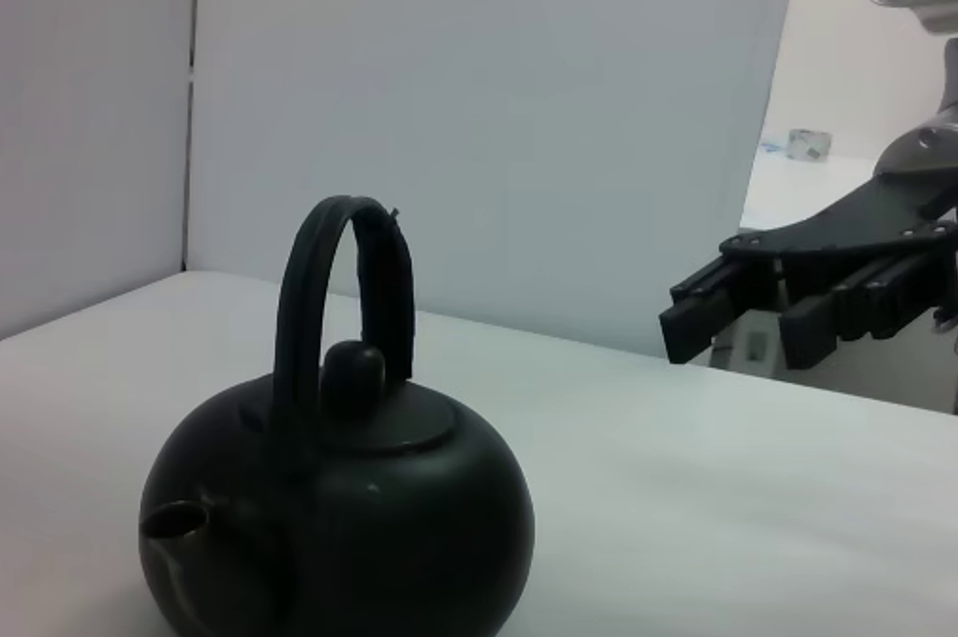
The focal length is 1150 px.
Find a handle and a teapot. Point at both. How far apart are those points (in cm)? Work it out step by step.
Handle: at (386, 268), depth ≈ 39.6 cm
Teapot: at (340, 529), depth ≈ 33.7 cm
Difference in the image plane ≈ 8.4 cm
Depth difference = 39.6 − 33.7 = 5.9 cm
Straight-line distance = √(difference in the image plane² + depth difference²) = √(8.4² + 5.9²) = 10.3 cm
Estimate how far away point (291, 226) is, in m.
0.836
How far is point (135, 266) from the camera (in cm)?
79.5
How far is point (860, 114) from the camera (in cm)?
235.7
